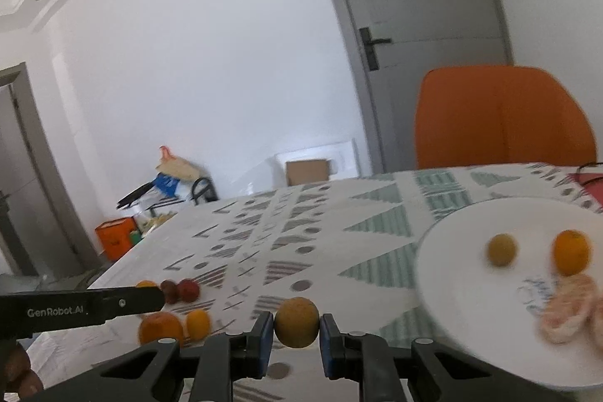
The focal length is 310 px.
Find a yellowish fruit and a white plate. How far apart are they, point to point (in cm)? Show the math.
Yellowish fruit: at (297, 316), depth ≈ 12.2 cm
White plate: at (487, 307), depth ≈ 18.6 cm
Difference in the image plane ≈ 13.3 cm
Depth difference = 18.6 - 12.2 = 6.4 cm
Straight-line distance = √(difference in the image plane² + depth difference²) = √(13.3² + 6.4²) = 14.8 cm
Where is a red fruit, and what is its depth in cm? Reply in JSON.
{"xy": [188, 288], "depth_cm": 29.7}
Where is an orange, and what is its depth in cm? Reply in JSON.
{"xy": [198, 322], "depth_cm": 24.4}
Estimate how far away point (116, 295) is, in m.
0.16
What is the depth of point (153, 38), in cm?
148.6
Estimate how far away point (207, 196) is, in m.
1.89
